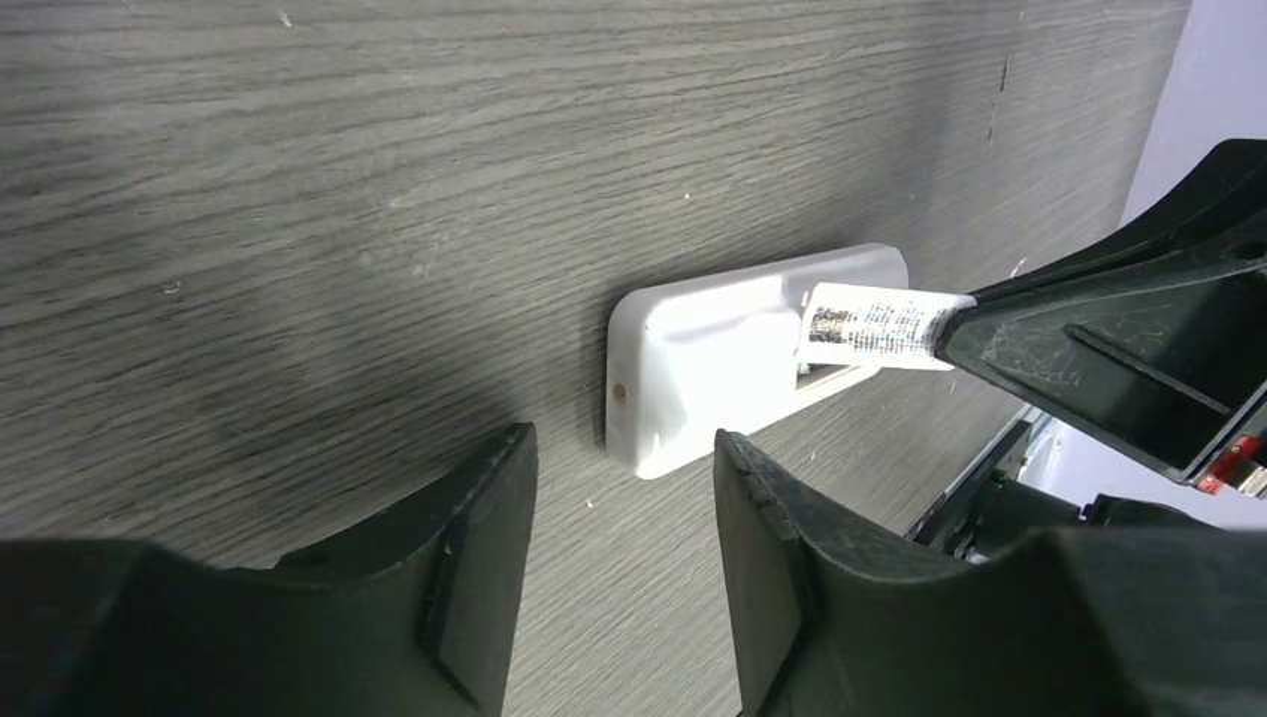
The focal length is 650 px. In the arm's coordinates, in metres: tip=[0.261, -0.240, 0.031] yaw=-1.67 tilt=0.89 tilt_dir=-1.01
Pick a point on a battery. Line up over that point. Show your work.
Battery: at (702, 359)
Where the gripper would land: (571, 415)
Gap right in the picture ≈ 0.026 m
Gap up in the picture ≈ 0.013 m
Picture right, in the arm's axes = (cos(yaw), sin(yaw)) = (cos(-1.67), sin(-1.67)) = (-0.099, -0.995)
Picture up, in the arm's axes = (-sin(yaw), cos(yaw)) = (0.995, -0.099)
Move = gap right × picture right + gap up × picture up = 0.026 × (-0.099, -0.995) + 0.013 × (0.995, -0.099) = (0.010, -0.027) m
New position = tip + move = (0.261, -0.240) + (0.010, -0.027) = (0.271, -0.267) m
Distance to move = √(0.010² + (-0.027)²) = 0.029 m
Lined up to begin with (within 0.02 m)? 0.029 ≥ 0.02, so no
